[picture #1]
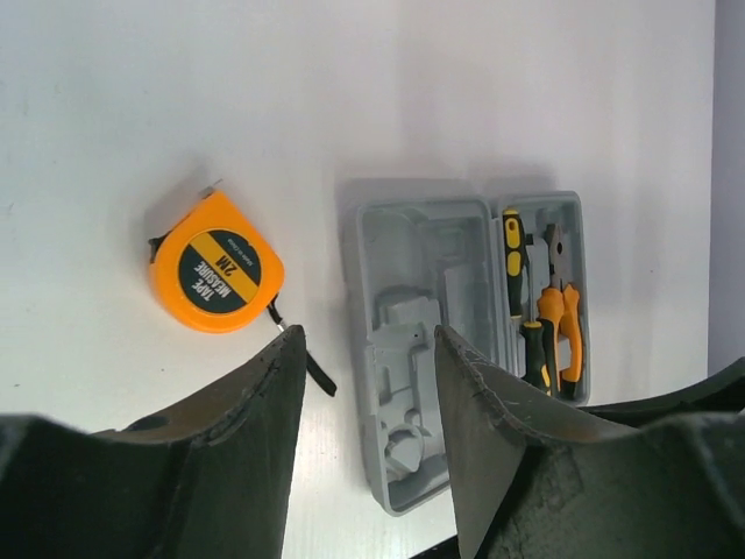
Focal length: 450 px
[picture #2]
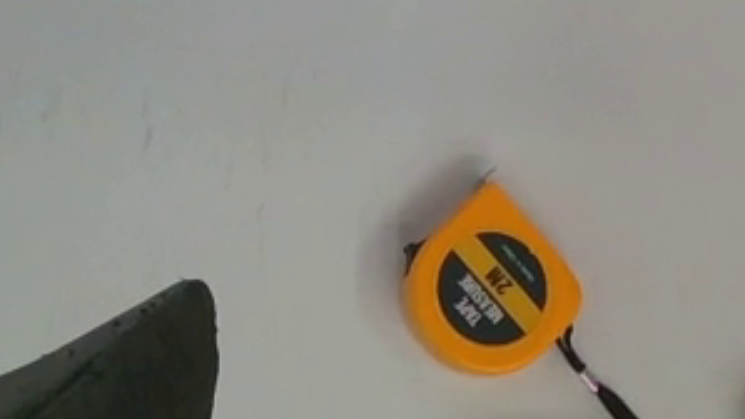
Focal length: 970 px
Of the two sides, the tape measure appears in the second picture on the right.
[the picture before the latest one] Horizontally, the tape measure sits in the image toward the left.
